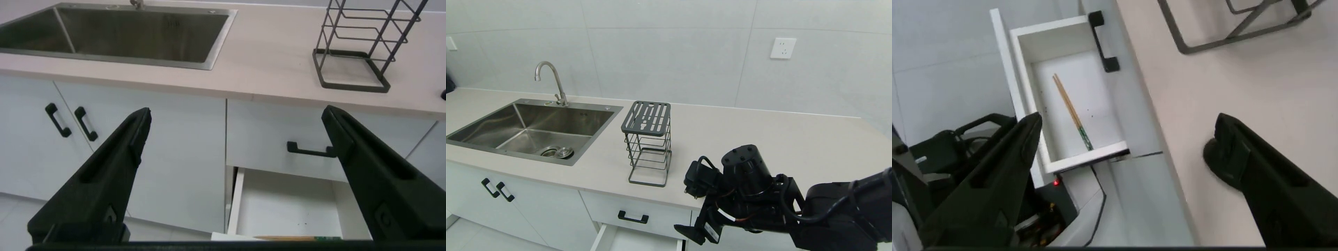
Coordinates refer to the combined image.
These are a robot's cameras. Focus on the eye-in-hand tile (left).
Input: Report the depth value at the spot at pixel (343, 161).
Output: 10.9 cm
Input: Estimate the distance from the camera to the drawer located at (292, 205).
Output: 66.9 cm
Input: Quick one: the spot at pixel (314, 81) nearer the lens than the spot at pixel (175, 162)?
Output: Yep
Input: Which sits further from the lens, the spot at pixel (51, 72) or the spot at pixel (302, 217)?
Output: The spot at pixel (302, 217)
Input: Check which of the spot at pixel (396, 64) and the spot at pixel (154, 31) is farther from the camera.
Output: The spot at pixel (154, 31)
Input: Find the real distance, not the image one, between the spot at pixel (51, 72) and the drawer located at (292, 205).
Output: 68.0 cm
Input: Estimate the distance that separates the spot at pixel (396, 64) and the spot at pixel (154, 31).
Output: 72.2 cm
